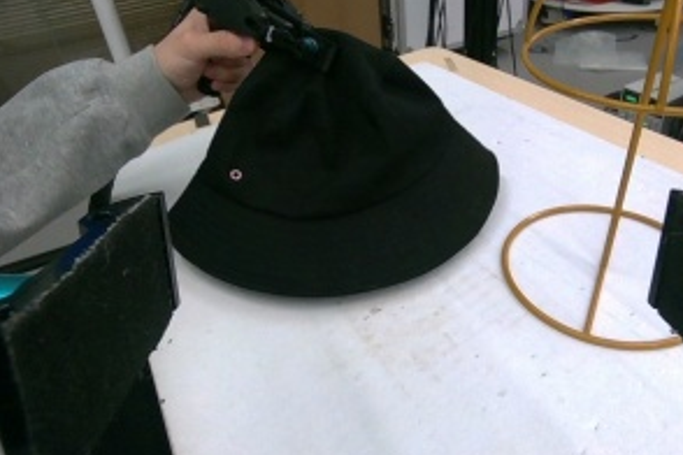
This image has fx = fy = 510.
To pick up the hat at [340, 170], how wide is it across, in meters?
about 0.230 meters
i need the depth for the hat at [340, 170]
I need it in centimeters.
about 43.6 centimeters
